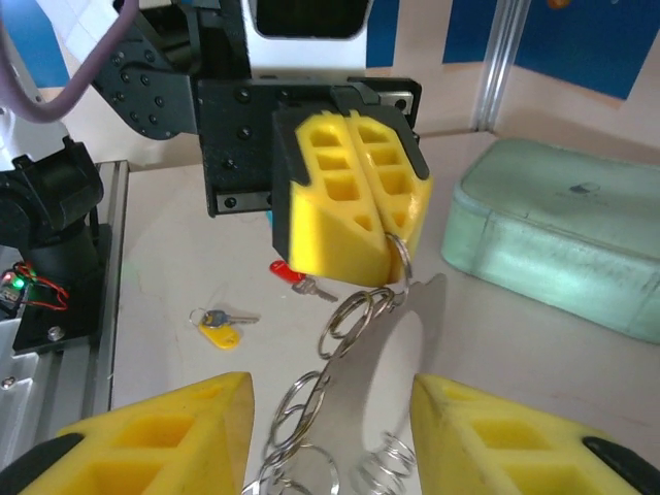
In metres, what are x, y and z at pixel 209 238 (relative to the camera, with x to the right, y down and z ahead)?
(-0.149, -0.011, 0.510)

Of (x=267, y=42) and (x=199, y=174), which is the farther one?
(x=199, y=174)

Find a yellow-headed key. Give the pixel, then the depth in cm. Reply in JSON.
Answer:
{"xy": [220, 333], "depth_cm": 38.0}

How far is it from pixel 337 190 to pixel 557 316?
1.235 feet

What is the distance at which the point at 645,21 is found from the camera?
57.3 cm

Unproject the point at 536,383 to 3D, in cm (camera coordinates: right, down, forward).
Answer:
(18.1, 11.8, 34.8)

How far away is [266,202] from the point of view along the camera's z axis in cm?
19.3

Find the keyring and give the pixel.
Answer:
[405,270]

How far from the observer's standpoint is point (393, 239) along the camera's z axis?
12.2 centimetres

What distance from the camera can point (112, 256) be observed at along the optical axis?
0.473 meters

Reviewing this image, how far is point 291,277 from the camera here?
1.472 feet

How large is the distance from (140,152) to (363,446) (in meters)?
0.606

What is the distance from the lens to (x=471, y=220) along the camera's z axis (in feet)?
1.413

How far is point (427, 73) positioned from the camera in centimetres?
79.3

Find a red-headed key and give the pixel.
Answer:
(289, 274)

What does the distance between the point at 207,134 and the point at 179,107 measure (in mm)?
91

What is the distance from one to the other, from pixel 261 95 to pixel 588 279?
0.371m

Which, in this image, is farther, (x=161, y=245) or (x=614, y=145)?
(x=614, y=145)

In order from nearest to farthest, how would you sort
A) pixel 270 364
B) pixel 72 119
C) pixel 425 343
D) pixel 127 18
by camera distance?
1. pixel 127 18
2. pixel 270 364
3. pixel 425 343
4. pixel 72 119

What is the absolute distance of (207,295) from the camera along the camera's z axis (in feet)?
1.396
